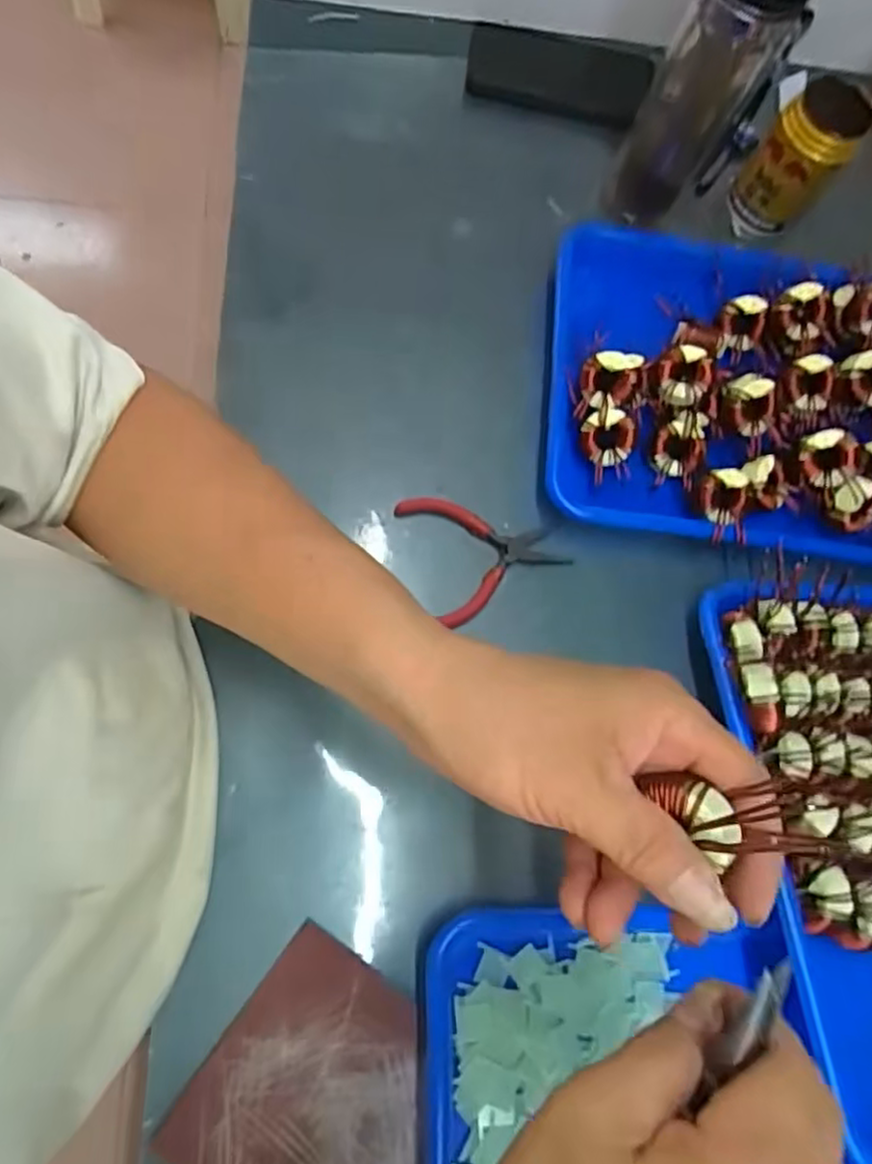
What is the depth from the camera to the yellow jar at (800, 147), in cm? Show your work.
Opposite edges: (859, 86), (732, 229)
Real size parallel to the image plane: about 15.2 cm
Size in pixels = sqrt((859 - 732)^2 + (229 - 86)^2) = 191 px
Focal length: about 680 px
Depth = focal length * real size / size in pixels = 680 * 15.2 / 191 = 54.1 cm
